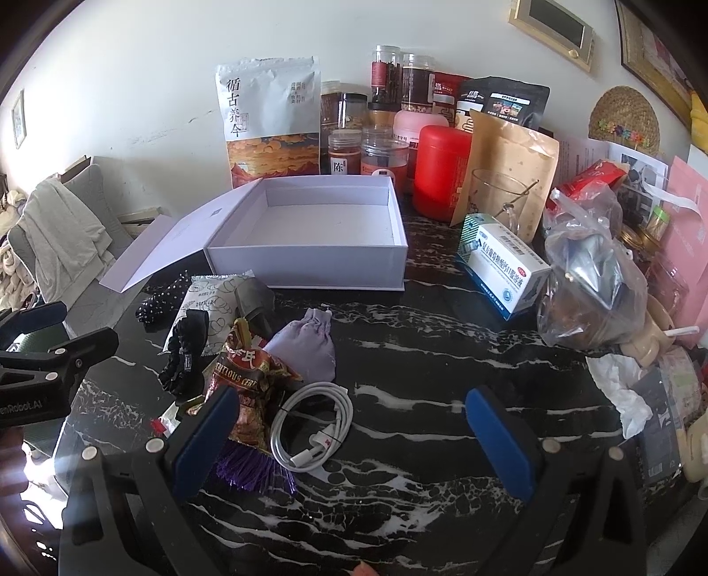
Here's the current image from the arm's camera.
Measured from the camera, the spot at (395, 135) is seventeen inches away.
The segment joining the cereal packet at (249, 380) and the medicine box at (505, 265) has a length of eleven inches.
The cereal packet at (249, 380) has a depth from the camera of seven inches.
The picture puts the red canister at (440, 170) at a depth of fifteen inches.
In terms of distance to the camera, between the lilac pouch at (305, 349) and the medicine box at (505, 265) the larger belongs to the medicine box.
From the camera, the spot at (342, 140) is more distant than the spot at (543, 231) by three inches.
Out of the spot at (294, 152) and the spot at (283, 515), the one further from the camera is the spot at (294, 152).
Between the spot at (390, 73) and the spot at (335, 412), the object deeper in the scene is the spot at (390, 73).
